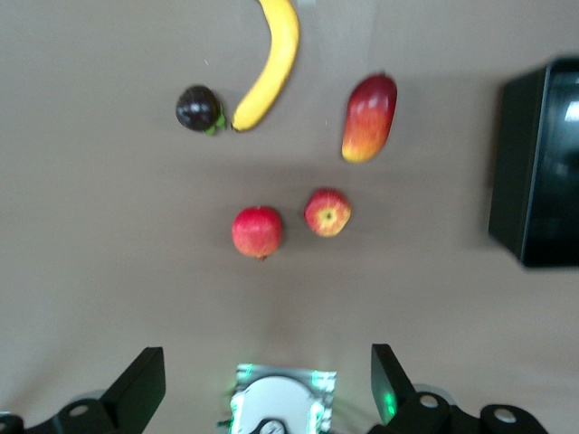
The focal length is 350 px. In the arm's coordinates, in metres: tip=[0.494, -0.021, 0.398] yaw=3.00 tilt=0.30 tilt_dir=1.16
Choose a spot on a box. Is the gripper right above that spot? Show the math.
Box: at (516, 163)
Going straight down, the gripper lands at: (306, 163)
Offset right in the image ~ 0.268 m
Offset up in the image ~ 0.017 m
Image right, in the arm's axes = (cos(yaw), sin(yaw)) = (cos(3.00), sin(3.00)) = (-0.990, 0.141)
Image up, in the arm's axes = (-sin(yaw), cos(yaw)) = (-0.141, -0.990)
Move = offset right * image right + offset up * image up = 0.268 * (-0.990, 0.141) + 0.017 * (-0.141, -0.990) = (-0.268, 0.021) m
Goal = tip + move = (0.494, -0.021) + (-0.268, 0.021) = (0.226, 0.000) m
Distance to move = sqrt((-0.268)**2 + 0.021**2) = 0.269 m
Lined up (within 0.02 m)? 0.269 >= 0.02, so no
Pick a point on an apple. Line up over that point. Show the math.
Apple: at (328, 212)
Going straight down, the gripper lands at: (306, 163)
Offset right in the image ~ 0.034 m
Offset up in the image ~ -0.059 m
Image right, in the arm's axes = (cos(yaw), sin(yaw)) = (cos(3.00), sin(3.00)) = (-0.990, 0.141)
Image up, in the arm's axes = (-sin(yaw), cos(yaw)) = (-0.141, -0.990)
Move = offset right * image right + offset up * image up = 0.034 * (-0.990, 0.141) + (-0.059) * (-0.141, -0.990) = (-0.025, 0.063) m
Goal = tip + move = (0.494, -0.021) + (-0.025, 0.063) = (0.469, 0.042) m
Distance to move = sqrt((-0.025)**2 + 0.063**2) = 0.068 m
Lined up before the move (within 0.02 m)? 0.068 >= 0.02, so no
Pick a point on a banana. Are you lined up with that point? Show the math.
Banana: at (271, 62)
Going straight down, the gripper lands at: (306, 163)
Offset right in the image ~ -0.044 m
Offset up in the image ~ 0.142 m
Image right, in the arm's axes = (cos(yaw), sin(yaw)) = (cos(3.00), sin(3.00)) = (-0.990, 0.141)
Image up, in the arm's axes = (-sin(yaw), cos(yaw)) = (-0.141, -0.990)
Move = offset right * image right + offset up * image up = -0.044 * (-0.990, 0.141) + 0.142 * (-0.141, -0.990) = (0.024, -0.147) m
Goal = tip + move = (0.494, -0.021) + (0.024, -0.147) = (0.518, -0.168) m
Distance to move = sqrt(0.024**2 + (-0.147)**2) = 0.149 m
Lined up (within 0.02 m)? 0.149 >= 0.02, so no
